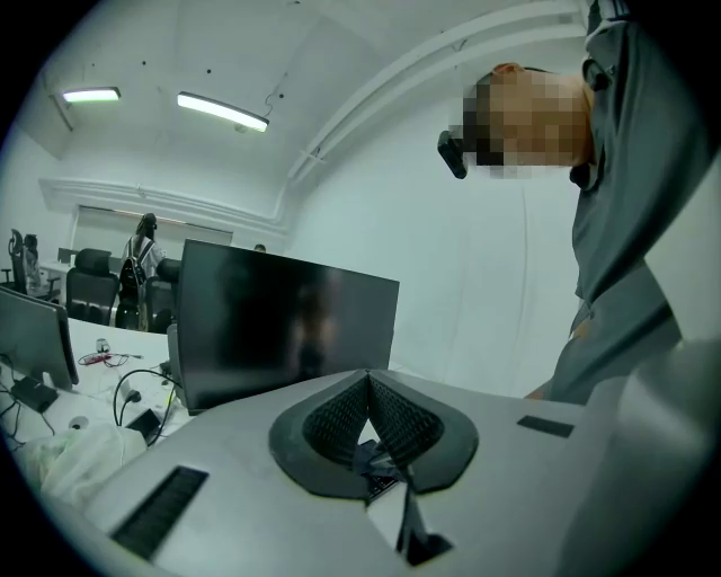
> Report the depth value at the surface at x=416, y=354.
About 0.925 m
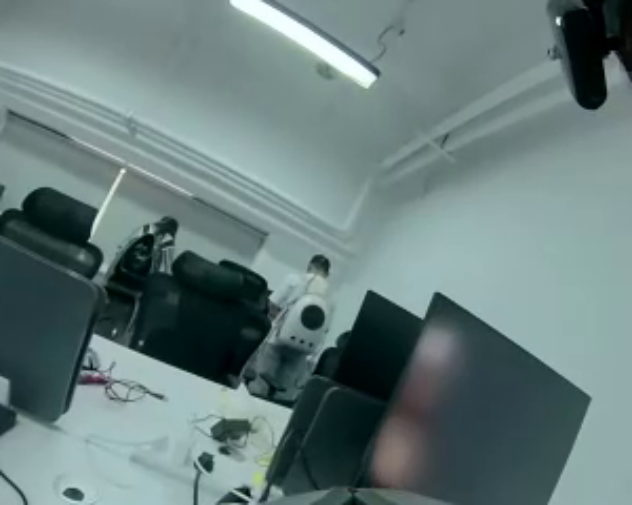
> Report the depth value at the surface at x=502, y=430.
About 0.468 m
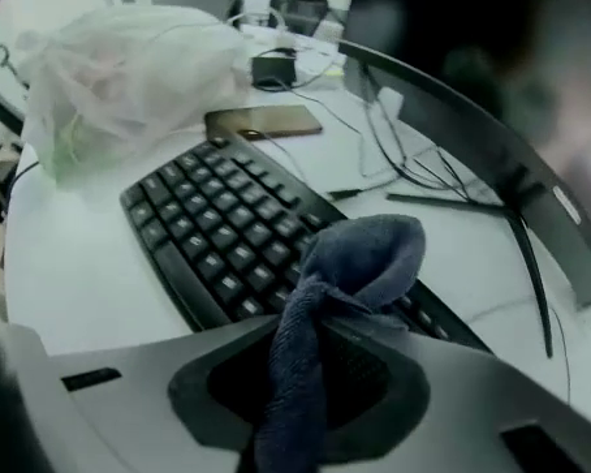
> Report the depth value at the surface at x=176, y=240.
About 0.133 m
